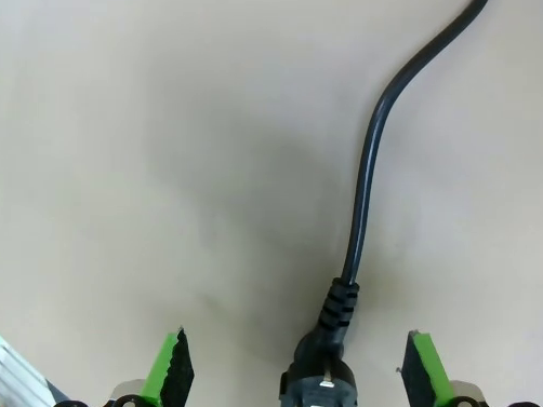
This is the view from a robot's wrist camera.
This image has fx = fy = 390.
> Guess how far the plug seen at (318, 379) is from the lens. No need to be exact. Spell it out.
Fifteen centimetres.
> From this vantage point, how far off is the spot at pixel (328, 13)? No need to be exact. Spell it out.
Sixteen centimetres.
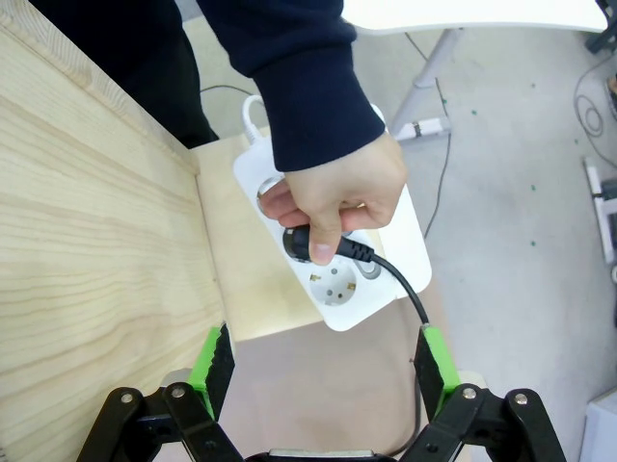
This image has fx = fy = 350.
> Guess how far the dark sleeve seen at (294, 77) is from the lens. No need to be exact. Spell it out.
Seventeen centimetres.
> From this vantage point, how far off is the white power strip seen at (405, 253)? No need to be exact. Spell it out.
Thirty-two centimetres.
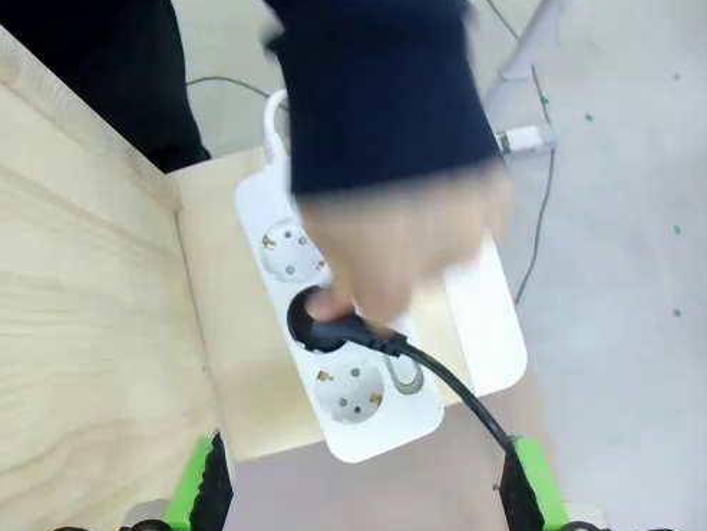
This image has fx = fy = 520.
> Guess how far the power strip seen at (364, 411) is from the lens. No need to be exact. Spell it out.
Twenty-eight centimetres.
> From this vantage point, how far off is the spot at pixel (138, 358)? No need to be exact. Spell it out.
Twenty-one centimetres.
